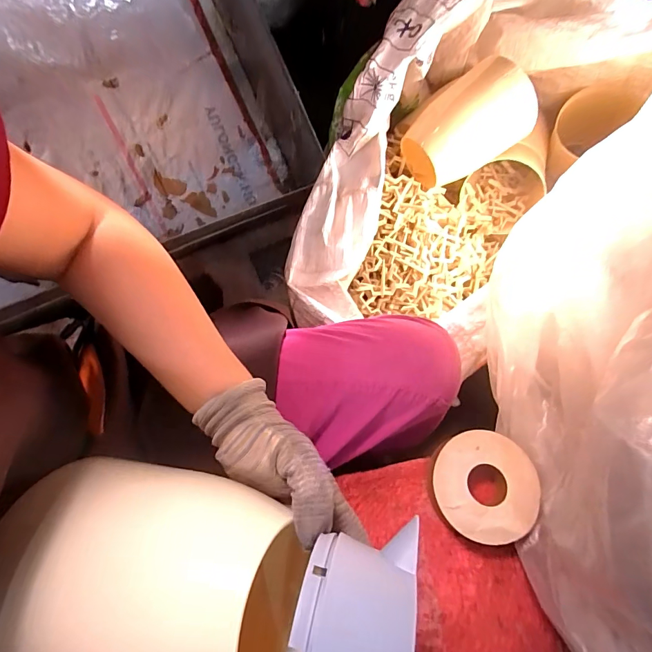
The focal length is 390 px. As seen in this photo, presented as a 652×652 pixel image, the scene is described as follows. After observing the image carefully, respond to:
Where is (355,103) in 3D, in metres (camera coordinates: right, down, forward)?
(0.046, -0.347, 0.607)

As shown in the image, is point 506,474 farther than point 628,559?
Yes

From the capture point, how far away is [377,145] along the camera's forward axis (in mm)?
638

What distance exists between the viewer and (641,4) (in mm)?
547

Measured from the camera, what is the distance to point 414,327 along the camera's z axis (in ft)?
1.28

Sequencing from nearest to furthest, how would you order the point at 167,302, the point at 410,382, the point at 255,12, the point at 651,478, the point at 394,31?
the point at 651,478 < the point at 167,302 < the point at 410,382 < the point at 394,31 < the point at 255,12

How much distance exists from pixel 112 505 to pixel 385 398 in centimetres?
22.9

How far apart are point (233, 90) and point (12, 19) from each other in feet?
1.26

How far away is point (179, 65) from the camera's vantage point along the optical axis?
756mm

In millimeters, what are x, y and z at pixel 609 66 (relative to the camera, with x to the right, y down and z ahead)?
(467, -427, 642)

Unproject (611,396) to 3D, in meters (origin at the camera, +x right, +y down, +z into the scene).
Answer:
(0.184, 0.045, 0.252)

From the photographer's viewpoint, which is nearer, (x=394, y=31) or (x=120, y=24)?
(x=394, y=31)

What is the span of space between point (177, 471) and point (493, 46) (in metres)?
0.83

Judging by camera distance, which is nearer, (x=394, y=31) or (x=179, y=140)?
(x=394, y=31)

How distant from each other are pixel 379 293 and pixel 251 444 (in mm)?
458

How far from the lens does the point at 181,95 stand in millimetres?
762

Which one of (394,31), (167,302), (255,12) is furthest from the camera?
(255,12)

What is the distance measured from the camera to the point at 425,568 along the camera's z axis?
0.37 meters

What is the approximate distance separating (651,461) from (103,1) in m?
1.05

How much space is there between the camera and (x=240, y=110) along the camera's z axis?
806mm

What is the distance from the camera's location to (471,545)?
0.38 m

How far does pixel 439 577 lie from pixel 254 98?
89.1 centimetres

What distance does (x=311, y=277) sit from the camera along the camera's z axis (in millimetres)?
600
